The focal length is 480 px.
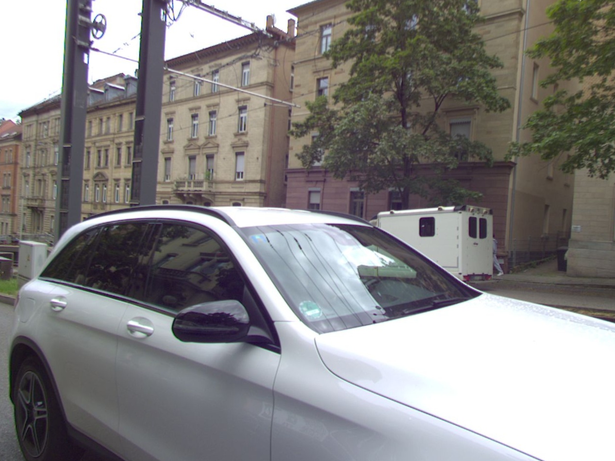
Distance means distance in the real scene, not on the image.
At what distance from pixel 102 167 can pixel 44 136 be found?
18309mm

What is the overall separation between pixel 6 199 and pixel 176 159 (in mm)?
43658

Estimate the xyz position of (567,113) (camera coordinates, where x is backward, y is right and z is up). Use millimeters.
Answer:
(-16052, 8712, 3825)

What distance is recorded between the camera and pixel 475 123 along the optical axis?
2345cm

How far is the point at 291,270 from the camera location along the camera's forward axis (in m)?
3.59

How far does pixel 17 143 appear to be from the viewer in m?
68.8

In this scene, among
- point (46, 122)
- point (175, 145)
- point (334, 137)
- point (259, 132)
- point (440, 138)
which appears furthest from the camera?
point (46, 122)

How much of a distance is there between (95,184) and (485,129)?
41.5m

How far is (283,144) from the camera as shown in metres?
35.5

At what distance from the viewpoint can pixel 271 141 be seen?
3451 cm

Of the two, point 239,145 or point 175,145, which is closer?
point 239,145

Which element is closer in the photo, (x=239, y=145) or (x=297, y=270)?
(x=297, y=270)

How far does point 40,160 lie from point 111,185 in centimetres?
2055

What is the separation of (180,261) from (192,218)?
1.15 ft

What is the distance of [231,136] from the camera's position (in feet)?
119

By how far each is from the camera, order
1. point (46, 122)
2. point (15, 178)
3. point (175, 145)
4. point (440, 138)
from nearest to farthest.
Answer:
point (440, 138)
point (175, 145)
point (46, 122)
point (15, 178)

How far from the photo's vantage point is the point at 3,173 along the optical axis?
7168 cm

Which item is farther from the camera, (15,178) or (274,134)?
(15,178)

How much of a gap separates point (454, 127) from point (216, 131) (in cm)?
1966

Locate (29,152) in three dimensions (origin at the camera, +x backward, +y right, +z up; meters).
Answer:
(-64.79, -36.79, 9.98)

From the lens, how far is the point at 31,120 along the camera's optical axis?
212 feet

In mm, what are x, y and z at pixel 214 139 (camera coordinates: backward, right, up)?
(-37797, -7248, 6906)

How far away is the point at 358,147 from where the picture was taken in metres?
20.6
